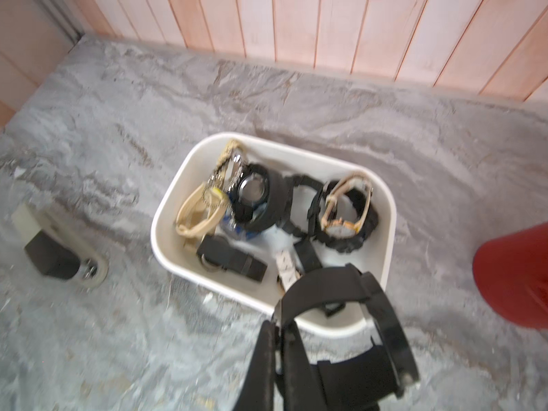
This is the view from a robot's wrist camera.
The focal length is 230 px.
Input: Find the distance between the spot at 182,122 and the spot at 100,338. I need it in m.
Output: 0.312m
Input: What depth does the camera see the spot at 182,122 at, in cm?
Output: 40.3cm
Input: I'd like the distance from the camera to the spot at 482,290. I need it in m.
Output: 0.250m
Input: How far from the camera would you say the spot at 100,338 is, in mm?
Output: 287mm
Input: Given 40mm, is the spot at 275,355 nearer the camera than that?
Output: No
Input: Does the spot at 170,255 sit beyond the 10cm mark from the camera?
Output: Yes
